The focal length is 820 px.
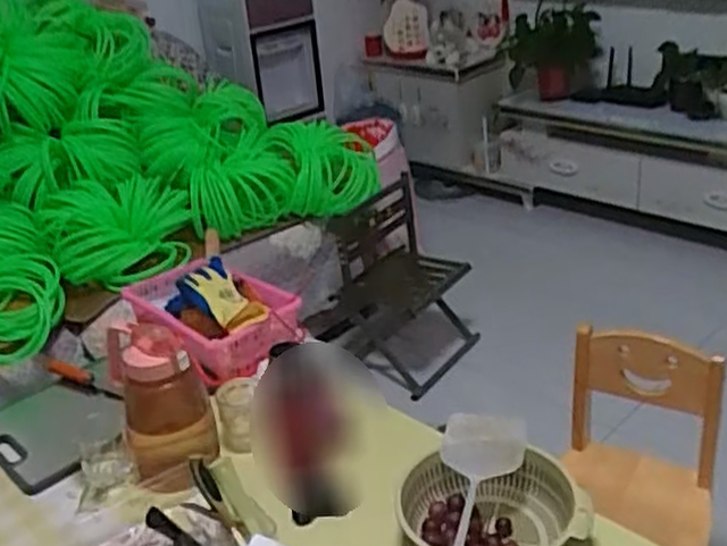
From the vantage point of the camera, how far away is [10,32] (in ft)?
6.168

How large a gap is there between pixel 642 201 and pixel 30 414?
2119mm

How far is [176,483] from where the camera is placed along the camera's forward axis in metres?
1.161

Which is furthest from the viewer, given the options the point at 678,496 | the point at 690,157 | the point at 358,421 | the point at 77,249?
the point at 690,157

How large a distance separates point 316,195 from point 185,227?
0.337 m

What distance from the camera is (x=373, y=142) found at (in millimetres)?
2266

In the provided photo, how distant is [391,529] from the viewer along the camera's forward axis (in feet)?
3.642

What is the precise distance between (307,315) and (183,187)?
18.23 inches

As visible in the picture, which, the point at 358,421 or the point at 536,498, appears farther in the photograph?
the point at 358,421

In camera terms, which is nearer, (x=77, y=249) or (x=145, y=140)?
(x=77, y=249)

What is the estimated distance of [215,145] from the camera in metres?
2.034

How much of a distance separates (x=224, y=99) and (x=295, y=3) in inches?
21.28

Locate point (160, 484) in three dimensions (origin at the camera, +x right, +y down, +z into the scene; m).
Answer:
(-0.285, 0.297, 1.169)

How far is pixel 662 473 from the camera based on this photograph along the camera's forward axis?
1424 millimetres

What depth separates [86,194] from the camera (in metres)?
1.838

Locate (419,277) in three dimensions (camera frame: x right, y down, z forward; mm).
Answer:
(149, 12, 2194)

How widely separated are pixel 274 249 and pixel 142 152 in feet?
1.320

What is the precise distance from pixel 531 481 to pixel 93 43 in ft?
4.663

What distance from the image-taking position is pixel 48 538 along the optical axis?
1130 mm

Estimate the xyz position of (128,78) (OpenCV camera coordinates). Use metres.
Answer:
(-0.585, -0.484, 2.042)

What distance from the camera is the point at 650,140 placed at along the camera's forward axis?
269.3 cm

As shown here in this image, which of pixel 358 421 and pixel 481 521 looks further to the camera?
pixel 358 421

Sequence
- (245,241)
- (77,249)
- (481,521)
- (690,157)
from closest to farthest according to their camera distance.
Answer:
1. (481,521)
2. (77,249)
3. (245,241)
4. (690,157)
